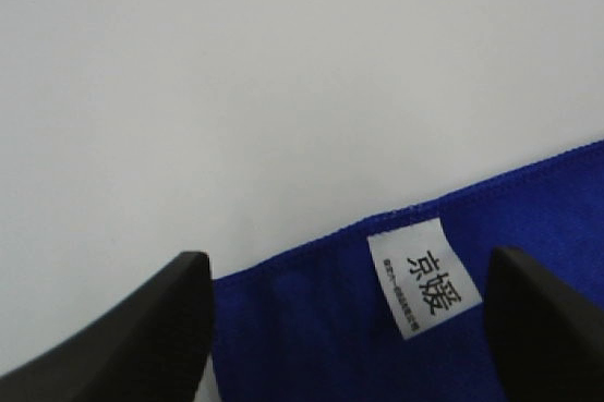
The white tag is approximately 3 cm in width.
